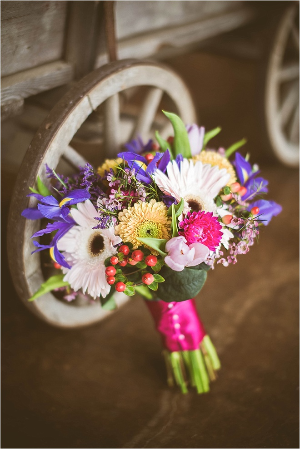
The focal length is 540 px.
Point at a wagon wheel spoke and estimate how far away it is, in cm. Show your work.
Pixel: (112, 125)
Edge pixels: (111, 157), (112, 95)
Size in pixels = sqrt((112 - 111)^2 + (157 - 95)^2) = 62 px
Actual size ≈ 7.5 cm
Depth = focal length * actual size / size in pixels = 540 * 7.5 / 62 = 65.3 cm
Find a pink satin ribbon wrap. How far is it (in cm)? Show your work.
Pixel: (177, 324)
Edge pixels: (155, 301), (198, 347)
Size in pixels = sqrt((198 - 155)^2 + (347 - 301)^2) = 63 px
Actual size ≈ 7.6 cm
Depth = focal length * actual size / size in pixels = 540 * 7.6 / 63 = 65.1 cm
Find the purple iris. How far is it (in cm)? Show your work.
Pixel: (54, 205)
Edge pixels: (21, 214), (89, 194)
Size in pixels = sqrt((89 - 21)^2 + (214 - 194)^2) = 71 px
Actual size ≈ 7.1 cm
Depth = focal length * actual size / size in pixels = 540 * 7.1 / 71 = 54.0 cm
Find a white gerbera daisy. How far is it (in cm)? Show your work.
Pixel: (87, 251)
Edge pixels: (85, 201), (94, 298)
Size in pixels = sqrt((94 - 85)^2 + (298 - 201)^2) = 97 px
Actual size ≈ 10.1 cm
Depth = focal length * actual size / size in pixels = 540 * 10.1 / 97 = 56.2 cm
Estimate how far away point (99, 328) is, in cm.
75.0
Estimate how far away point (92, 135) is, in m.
0.716
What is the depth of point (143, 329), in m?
0.752
